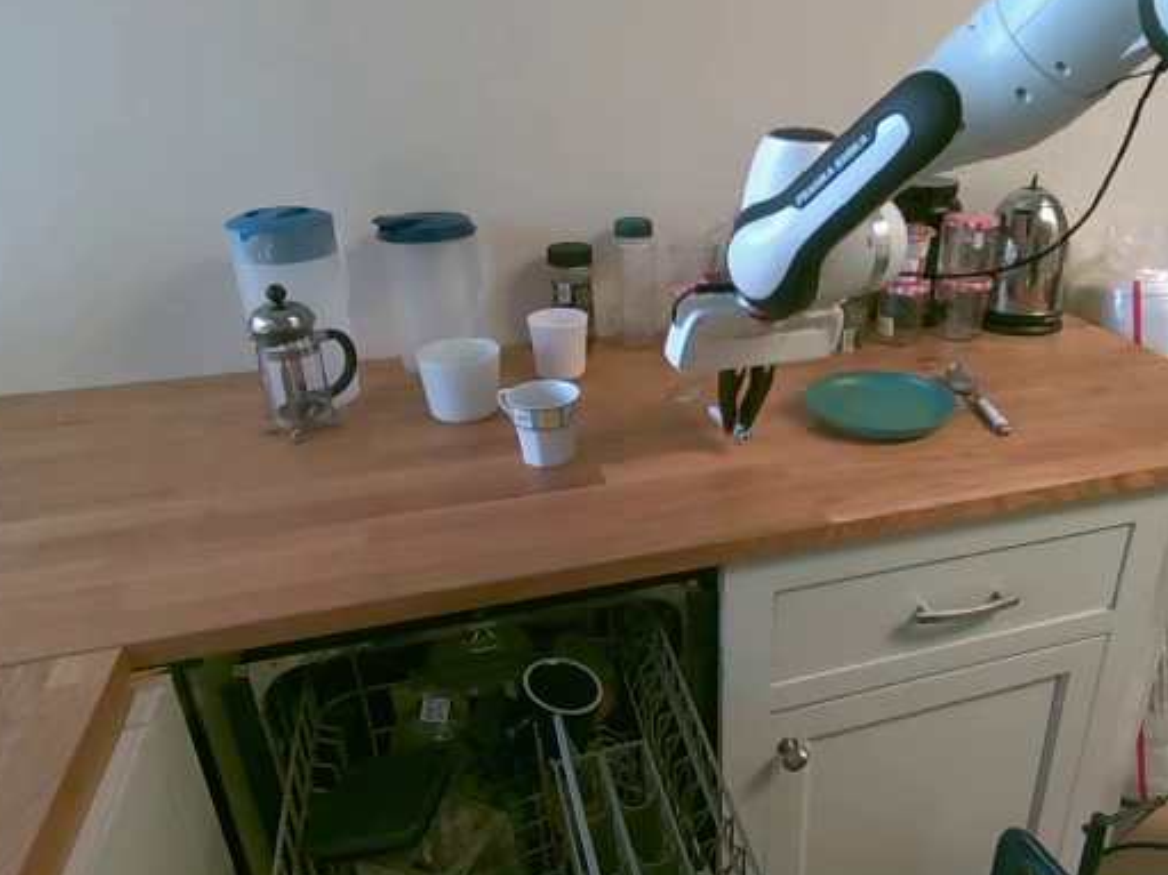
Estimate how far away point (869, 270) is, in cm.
81.2
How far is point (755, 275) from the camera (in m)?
0.77
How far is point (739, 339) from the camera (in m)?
0.96
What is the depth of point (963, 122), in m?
0.65
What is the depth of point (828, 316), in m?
0.98
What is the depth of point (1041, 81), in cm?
62.3
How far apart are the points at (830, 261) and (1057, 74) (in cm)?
22.3
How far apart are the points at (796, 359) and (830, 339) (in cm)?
4.4
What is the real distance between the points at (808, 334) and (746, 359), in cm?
7.5
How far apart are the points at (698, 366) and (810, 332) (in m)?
0.13
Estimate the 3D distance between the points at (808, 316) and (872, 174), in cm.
28.5
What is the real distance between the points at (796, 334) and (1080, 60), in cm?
43.5
